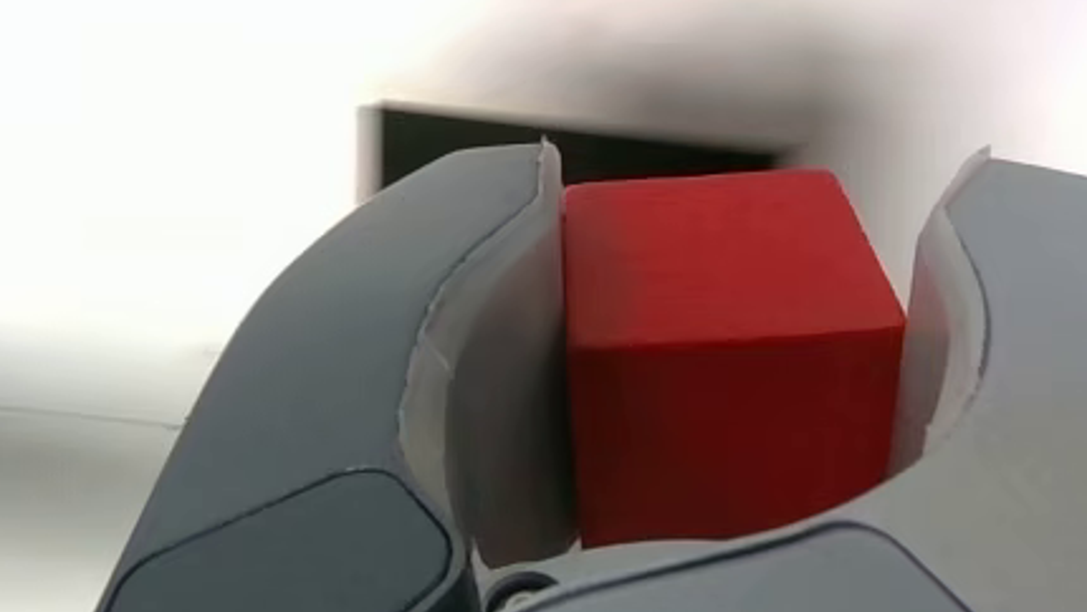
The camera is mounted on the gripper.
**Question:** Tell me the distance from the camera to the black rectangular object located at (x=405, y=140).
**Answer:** Depth: 22.8 cm.

